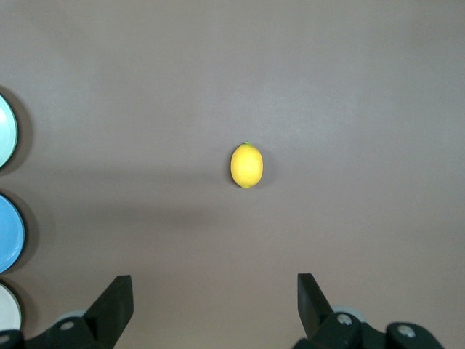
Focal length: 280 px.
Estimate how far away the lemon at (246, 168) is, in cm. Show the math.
Actual span: about 9.1 cm
Edges: (246, 142), (246, 187)
Apparent span = 187 - 142 = 45 px
Depth = focal length * actual span / apparent span = 280 * 9.1 / 45 = 56.6 cm
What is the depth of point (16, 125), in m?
0.570
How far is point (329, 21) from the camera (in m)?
0.561
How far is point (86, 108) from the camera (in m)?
0.579
